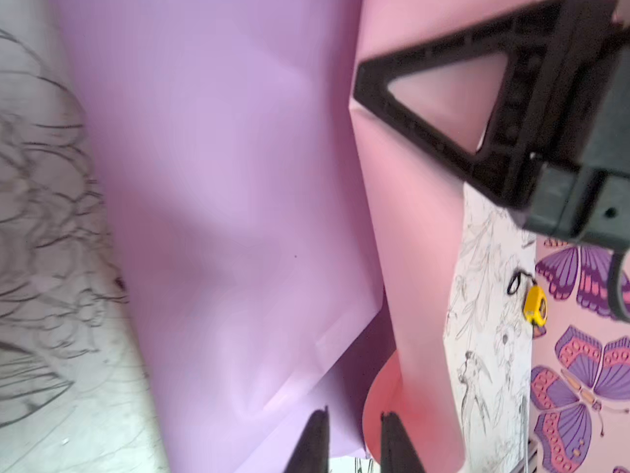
Operator: Check whether the distance from the camera to pixel (156, 367) is below 30 cm. Answer yes or no.
Robot: Yes.
Operator: Check whether the distance from the camera to pixel (51, 102) is below 19 cm. Answer yes or no.
Robot: Yes.
Operator: Check whether the distance from the camera to pixel (619, 200) is below 20 cm. Answer yes or no.
Robot: Yes.
Operator: Check whether the distance from the camera to pixel (515, 370) is below 71 cm. Answer yes or no.
Robot: Yes.
Operator: Check whether the distance from the camera to pixel (608, 191) is below 5 cm. Answer yes or no.
Robot: No.
Operator: Check whether the distance from the camera to pixel (121, 278) is below 9 cm. Answer yes or no.
Robot: No.
Operator: Please report the distance between the lens and pixel (105, 235).
Robot: 13.8 cm.
Operator: Any idea how far pixel (515, 370) is from pixel (156, 367)?
Robot: 55.4 cm.
